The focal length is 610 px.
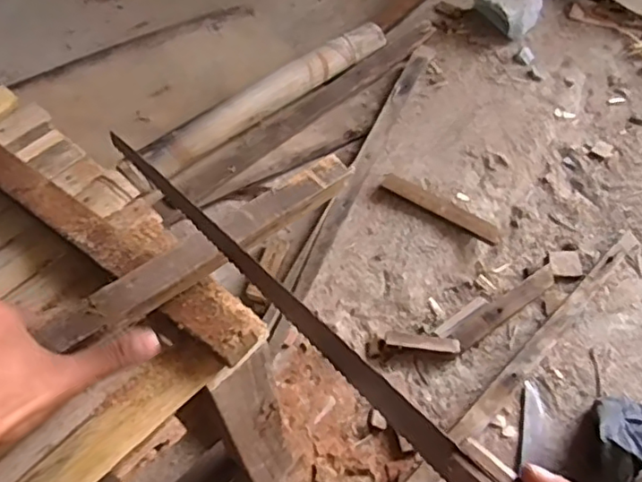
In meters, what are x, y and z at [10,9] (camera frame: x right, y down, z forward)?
(-0.660, -0.493, 1.320)

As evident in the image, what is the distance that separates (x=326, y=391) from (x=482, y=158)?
495 millimetres

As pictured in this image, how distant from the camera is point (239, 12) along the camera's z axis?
4.176 ft

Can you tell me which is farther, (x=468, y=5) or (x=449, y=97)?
(x=468, y=5)

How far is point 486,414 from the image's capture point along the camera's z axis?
2.677 feet

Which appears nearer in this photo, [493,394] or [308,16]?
[493,394]

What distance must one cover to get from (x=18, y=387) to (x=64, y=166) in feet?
0.857

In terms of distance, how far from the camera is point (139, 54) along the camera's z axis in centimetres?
119.4

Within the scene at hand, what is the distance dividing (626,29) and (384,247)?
72.8 centimetres

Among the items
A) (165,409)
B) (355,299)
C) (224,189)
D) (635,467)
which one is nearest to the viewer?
(165,409)

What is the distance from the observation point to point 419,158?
1056 millimetres

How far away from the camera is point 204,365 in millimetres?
442

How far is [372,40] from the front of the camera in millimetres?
1151

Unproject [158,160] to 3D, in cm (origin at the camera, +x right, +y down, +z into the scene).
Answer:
(-25.6, -12.7, 97.3)

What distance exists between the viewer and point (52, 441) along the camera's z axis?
1.372ft

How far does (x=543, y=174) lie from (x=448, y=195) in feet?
0.643

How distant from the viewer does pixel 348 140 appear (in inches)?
42.56

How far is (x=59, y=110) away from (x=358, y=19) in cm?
61.7

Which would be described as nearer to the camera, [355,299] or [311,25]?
[355,299]

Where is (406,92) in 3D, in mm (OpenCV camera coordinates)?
(158, -274, 1113)

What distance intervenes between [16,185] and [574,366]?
2.502 ft

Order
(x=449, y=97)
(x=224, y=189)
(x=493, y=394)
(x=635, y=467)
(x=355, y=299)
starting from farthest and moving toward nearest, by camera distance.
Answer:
(x=449, y=97)
(x=224, y=189)
(x=355, y=299)
(x=493, y=394)
(x=635, y=467)

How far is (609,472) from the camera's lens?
2.258ft
